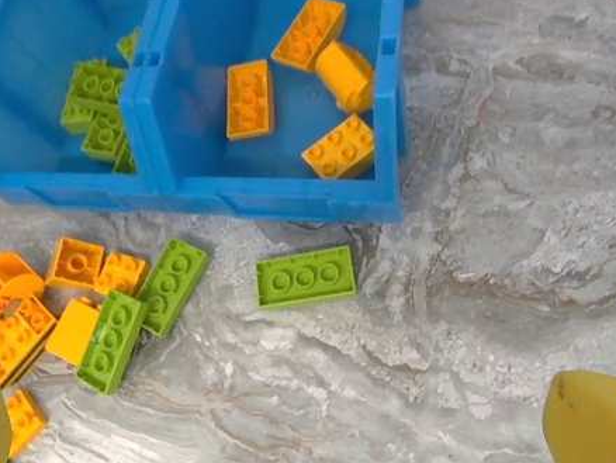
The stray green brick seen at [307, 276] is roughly 3 cm across.
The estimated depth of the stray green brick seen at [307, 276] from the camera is 36 cm.
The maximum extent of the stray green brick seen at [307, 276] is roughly 6 cm.
